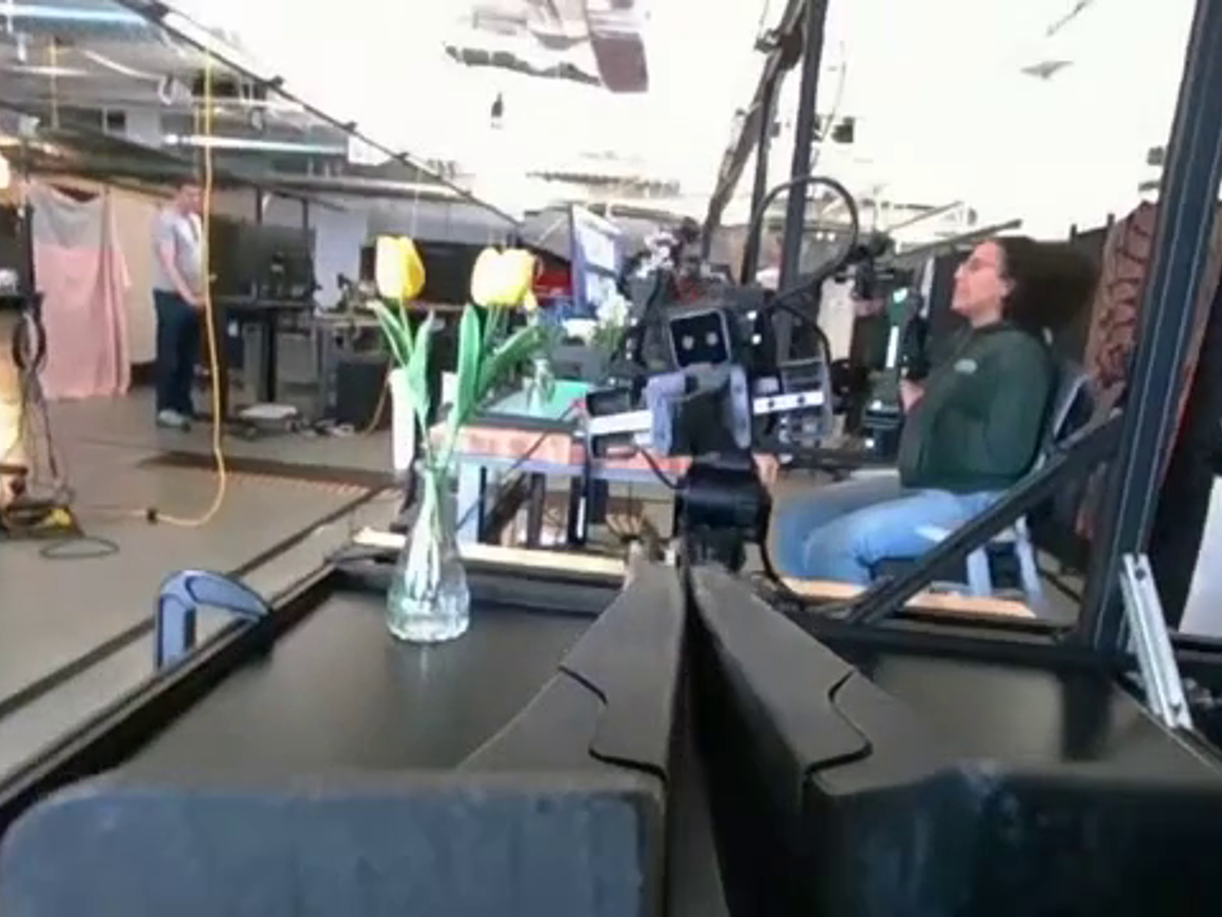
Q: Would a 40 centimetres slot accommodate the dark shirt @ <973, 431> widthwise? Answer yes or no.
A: Yes.
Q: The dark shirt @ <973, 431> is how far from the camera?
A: 202.9 centimetres.
